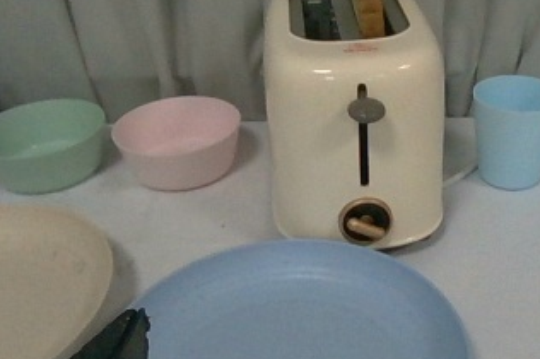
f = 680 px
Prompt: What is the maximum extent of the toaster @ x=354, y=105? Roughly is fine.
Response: I make the toaster @ x=354, y=105 about 19 centimeters.

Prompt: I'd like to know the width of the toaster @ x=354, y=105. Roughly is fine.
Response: That'd be about 13 centimeters.

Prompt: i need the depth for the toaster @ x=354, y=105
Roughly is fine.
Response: Estimated at 45 centimeters.

